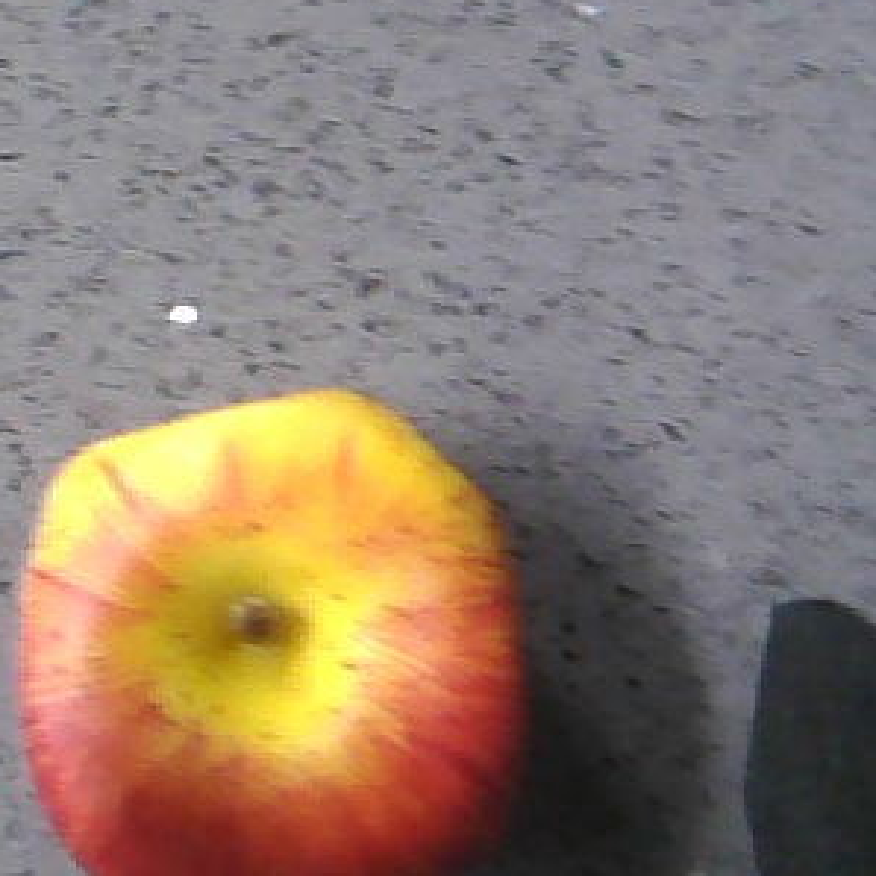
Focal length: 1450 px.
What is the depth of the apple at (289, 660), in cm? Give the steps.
True size ≈ 5.9 cm
Endpoints: (23, 724), (515, 607)
Apparent size = √((515 − 23)² + (724 − 607)²) = 506 px
Depth = focal length × true size / apparent size = 1450 × 5.9 / 506 = 16.9 cm
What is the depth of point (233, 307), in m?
0.25
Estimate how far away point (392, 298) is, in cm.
24.8
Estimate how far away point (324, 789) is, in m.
0.17
